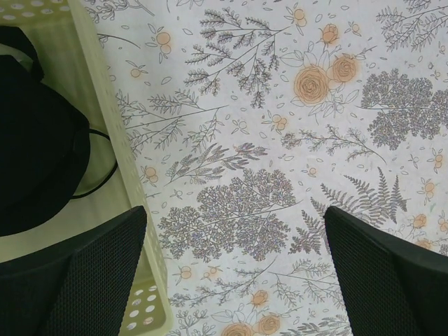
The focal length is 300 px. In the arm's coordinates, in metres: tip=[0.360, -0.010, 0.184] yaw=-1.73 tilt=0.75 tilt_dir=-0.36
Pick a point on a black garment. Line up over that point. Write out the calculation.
Black garment: at (6, 133)
Going straight down, the gripper lands at: (209, 166)
Offset right in the picture ≈ -0.162 m
Offset up in the picture ≈ 0.035 m
Picture right, in the arm's axes = (cos(yaw), sin(yaw)) = (cos(-1.73), sin(-1.73)) = (-0.159, -0.987)
Picture up, in the arm's axes = (-sin(yaw), cos(yaw)) = (0.987, -0.159)
Move = offset right * picture right + offset up * picture up = -0.162 * (-0.159, -0.987) + 0.035 * (0.987, -0.159) = (0.060, 0.154) m
Target = tip + move = (0.360, -0.010) + (0.060, 0.154) = (0.420, 0.144) m
Length of the move = sqrt(0.060^2 + 0.154^2) = 0.165 m
Lined up to begin with (within 0.02 m)? 0.165 >= 0.02, so no
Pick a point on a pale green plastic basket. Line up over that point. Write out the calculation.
Pale green plastic basket: at (126, 176)
Going straight down, the gripper lands at: (209, 166)
Offset right in the picture ≈ -0.068 m
Offset up in the picture ≈ 0.004 m
Picture right, in the arm's axes = (cos(yaw), sin(yaw)) = (cos(-1.73), sin(-1.73)) = (-0.159, -0.987)
Picture up, in the arm's axes = (-sin(yaw), cos(yaw)) = (0.987, -0.159)
Move = offset right * picture right + offset up * picture up = -0.068 * (-0.159, -0.987) + 0.004 * (0.987, -0.159) = (0.015, 0.066) m
Target = tip + move = (0.360, -0.010) + (0.015, 0.066) = (0.375, 0.056) m
Length of the move = sqrt(0.015^2 + 0.066^2) = 0.068 m
Lined up to begin with (within 0.02 m)? 0.068 >= 0.02, so no
